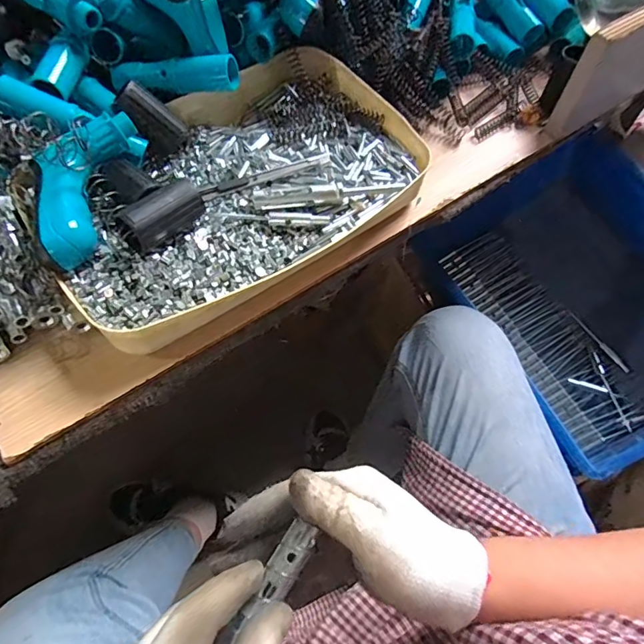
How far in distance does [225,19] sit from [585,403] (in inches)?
25.79

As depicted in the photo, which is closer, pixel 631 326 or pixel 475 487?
pixel 475 487

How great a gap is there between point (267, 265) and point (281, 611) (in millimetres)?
237

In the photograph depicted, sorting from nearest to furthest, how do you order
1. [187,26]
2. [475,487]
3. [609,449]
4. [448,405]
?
[187,26]
[475,487]
[448,405]
[609,449]

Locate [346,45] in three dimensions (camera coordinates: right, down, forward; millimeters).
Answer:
(25, -281, 477)

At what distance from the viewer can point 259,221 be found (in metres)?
0.396

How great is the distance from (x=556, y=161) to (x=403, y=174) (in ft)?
1.382

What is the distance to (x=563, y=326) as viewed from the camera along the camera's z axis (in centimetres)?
71.5

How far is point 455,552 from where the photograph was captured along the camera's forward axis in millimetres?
262

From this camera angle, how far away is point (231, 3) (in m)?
0.442

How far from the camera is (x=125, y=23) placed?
1.403ft

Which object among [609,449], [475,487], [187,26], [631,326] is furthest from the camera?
[631,326]

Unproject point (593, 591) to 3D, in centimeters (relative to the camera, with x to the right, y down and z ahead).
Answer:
(15.2, 15.1, 26.3)

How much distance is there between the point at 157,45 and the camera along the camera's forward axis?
1.468 ft

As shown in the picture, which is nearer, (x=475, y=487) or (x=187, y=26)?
(x=187, y=26)

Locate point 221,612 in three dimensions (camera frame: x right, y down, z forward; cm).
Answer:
(-4.9, 14.1, 22.9)

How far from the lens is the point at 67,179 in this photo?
1.185 feet

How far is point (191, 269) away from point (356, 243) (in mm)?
163

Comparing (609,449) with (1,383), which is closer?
(1,383)

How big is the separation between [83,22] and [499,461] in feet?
1.836

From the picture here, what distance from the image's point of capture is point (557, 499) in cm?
46.0

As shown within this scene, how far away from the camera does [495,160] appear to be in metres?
0.489

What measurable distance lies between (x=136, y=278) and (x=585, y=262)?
2.306 ft
